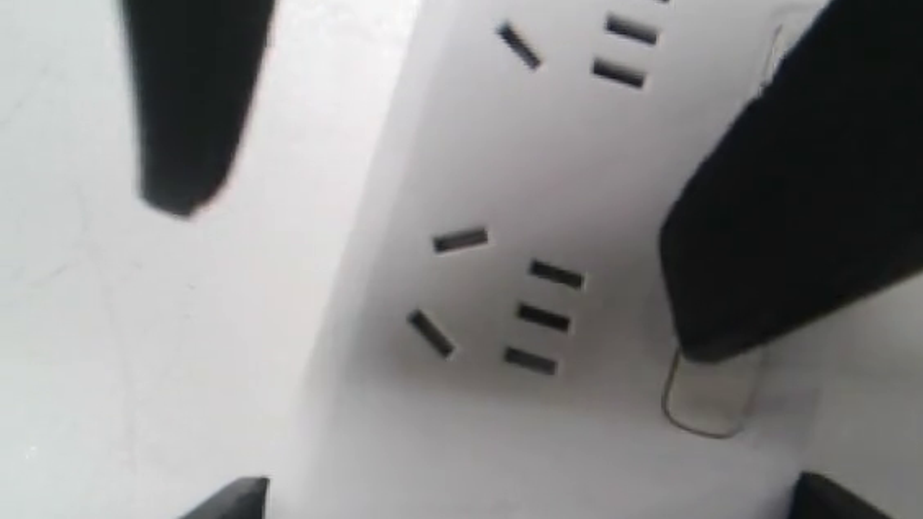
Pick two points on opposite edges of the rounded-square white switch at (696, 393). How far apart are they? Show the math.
True size ≈ 1.3 cm
Edge pixels: (663, 393), (756, 393)
Apparent size = 756 - 663 = 93 px
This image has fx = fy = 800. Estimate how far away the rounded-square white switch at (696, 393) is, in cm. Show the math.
Distance from the camera = focal length * true size / apparent size = 800 * 1.3 / 93 = 11.2 cm
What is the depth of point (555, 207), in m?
0.108
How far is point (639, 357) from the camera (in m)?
0.108
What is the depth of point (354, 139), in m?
0.140
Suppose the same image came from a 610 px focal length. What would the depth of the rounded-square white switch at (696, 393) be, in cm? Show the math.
Distance from the camera = focal length * true size / apparent size = 610 * 1.3 / 93 = 8.5 cm
